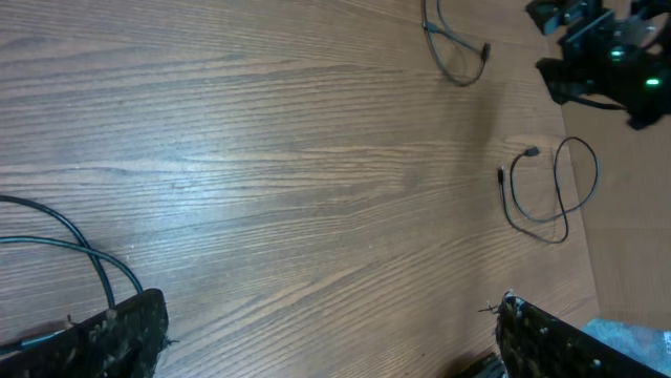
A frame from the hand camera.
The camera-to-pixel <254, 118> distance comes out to 41 cm.
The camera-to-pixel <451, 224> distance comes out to 56 cm.
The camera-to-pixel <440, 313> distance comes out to 53 cm.
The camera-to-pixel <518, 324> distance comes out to 9 cm.
